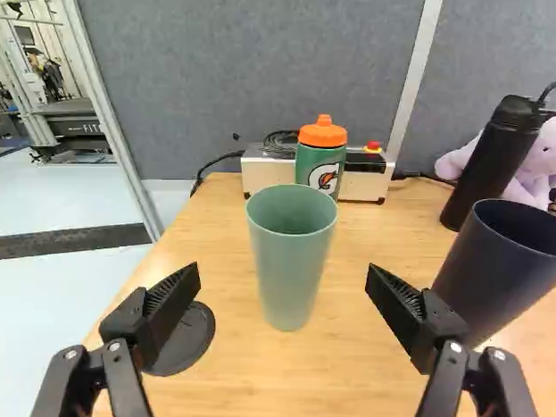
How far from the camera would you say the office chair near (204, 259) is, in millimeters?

Not in the image

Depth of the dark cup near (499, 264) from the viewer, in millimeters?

167 millimeters

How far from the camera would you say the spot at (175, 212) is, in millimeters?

824 millimeters

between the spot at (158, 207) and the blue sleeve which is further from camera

Not in view

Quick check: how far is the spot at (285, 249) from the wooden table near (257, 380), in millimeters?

160 millimeters

